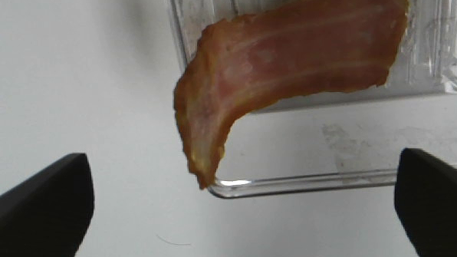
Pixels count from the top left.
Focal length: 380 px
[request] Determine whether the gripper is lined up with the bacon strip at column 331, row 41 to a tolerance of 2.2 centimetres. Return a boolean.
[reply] False
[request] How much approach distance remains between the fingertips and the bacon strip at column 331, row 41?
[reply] 5.4 centimetres
